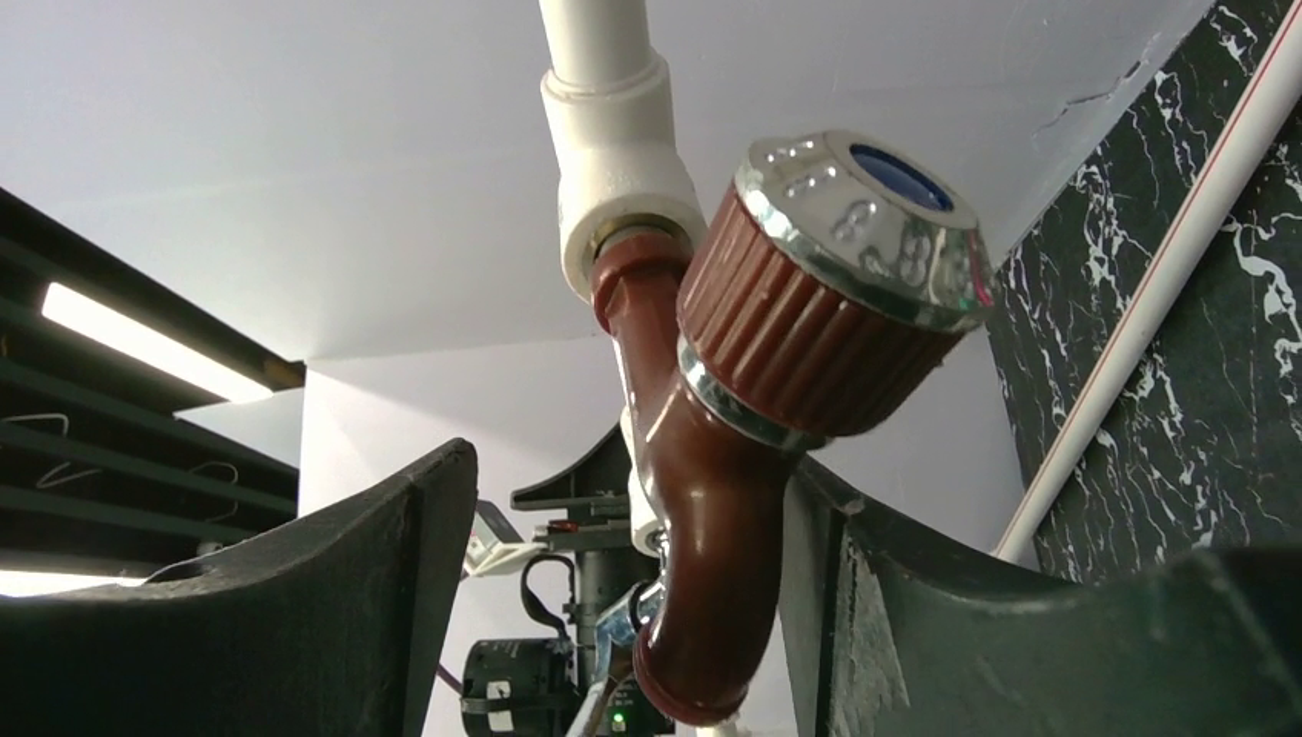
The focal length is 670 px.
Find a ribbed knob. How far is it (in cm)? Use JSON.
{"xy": [834, 295], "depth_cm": 7.5}
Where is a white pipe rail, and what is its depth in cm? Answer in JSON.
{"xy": [1267, 100], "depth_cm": 37.7}
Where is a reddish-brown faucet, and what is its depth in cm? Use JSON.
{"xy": [779, 333], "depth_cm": 8.1}
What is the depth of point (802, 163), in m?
0.081
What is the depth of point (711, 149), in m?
0.599
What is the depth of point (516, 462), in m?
0.912
